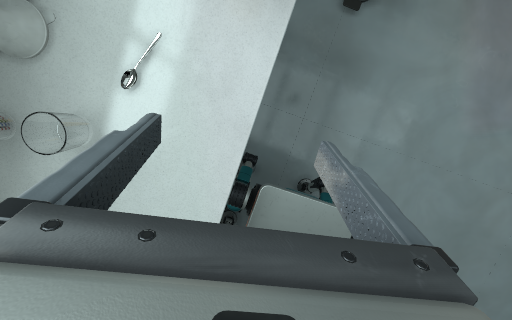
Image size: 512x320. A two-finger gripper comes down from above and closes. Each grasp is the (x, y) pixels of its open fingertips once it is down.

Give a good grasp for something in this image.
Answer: [[132, 59], [144, 71]]

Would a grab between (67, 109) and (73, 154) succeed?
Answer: Yes

